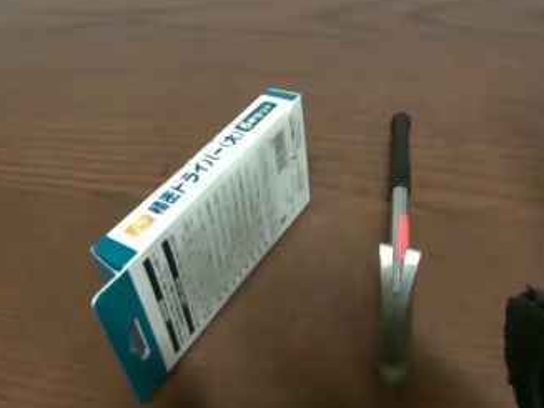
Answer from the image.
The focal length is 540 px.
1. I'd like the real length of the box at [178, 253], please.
145 millimeters
